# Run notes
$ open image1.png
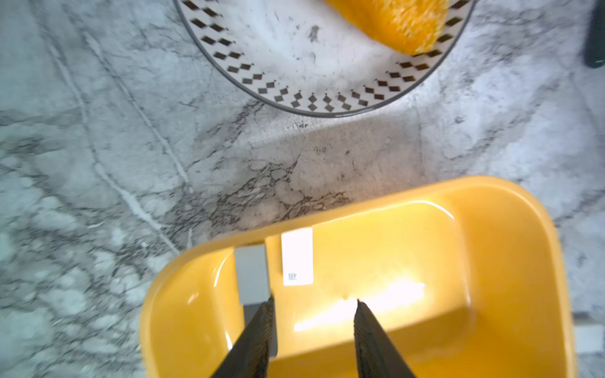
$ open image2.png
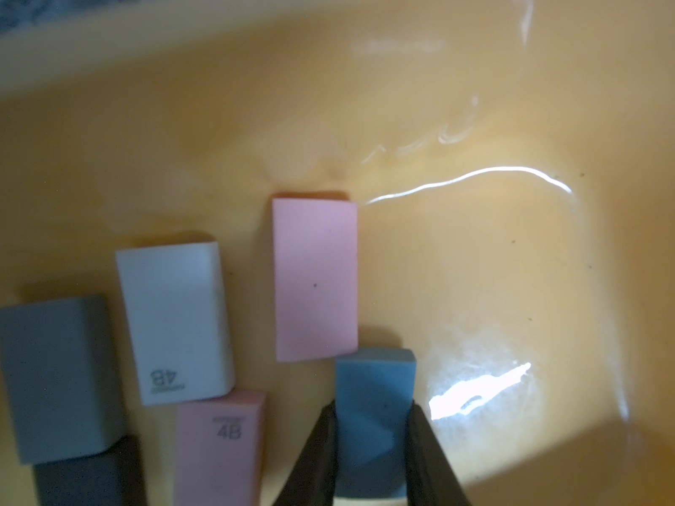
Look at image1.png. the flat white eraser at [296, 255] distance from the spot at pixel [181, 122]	13.7 centimeters
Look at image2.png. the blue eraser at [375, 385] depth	7.9 centimeters
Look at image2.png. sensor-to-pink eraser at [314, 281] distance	7.9 centimeters
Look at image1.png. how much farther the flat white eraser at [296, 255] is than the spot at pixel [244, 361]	10.0 centimeters
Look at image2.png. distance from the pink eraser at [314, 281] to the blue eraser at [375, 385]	3.3 centimeters
